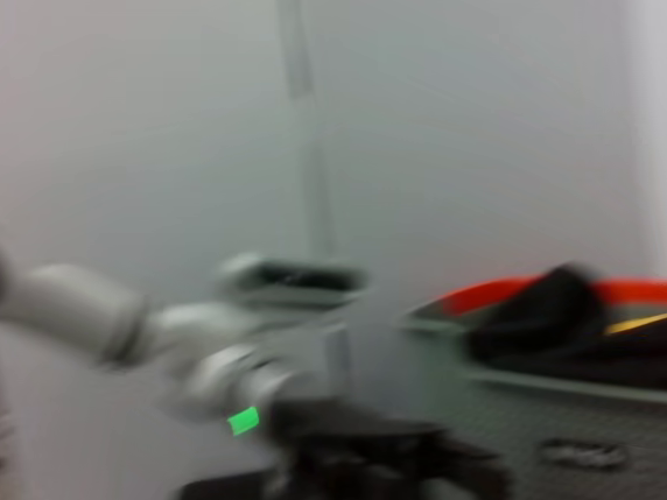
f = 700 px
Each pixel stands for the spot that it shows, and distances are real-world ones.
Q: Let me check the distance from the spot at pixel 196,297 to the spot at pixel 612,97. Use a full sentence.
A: A string stretched from the spot at pixel 196,297 to the spot at pixel 612,97 would measure 20.2 inches.
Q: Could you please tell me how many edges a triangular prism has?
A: Nine edges
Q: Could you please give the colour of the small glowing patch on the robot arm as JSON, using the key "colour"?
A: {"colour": "green"}
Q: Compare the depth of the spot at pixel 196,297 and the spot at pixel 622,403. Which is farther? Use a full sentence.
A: Depth comparison of the spot at pixel 196,297 and the spot at pixel 622,403: the farther is the spot at pixel 196,297.
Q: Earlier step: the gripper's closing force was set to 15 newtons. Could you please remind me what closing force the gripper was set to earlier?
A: The gripper's closing force was set to 15 newtons.
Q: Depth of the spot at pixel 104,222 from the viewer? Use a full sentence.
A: From the lens, the spot at pixel 104,222 is about 30.6 inches away.
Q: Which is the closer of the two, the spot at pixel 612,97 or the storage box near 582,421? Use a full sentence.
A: Of the spot at pixel 612,97 and the storage box near 582,421, the one in front from the camera's view is the storage box near 582,421.
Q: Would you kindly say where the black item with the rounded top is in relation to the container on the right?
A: In the container
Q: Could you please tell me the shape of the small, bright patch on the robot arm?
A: Roughly rectangular
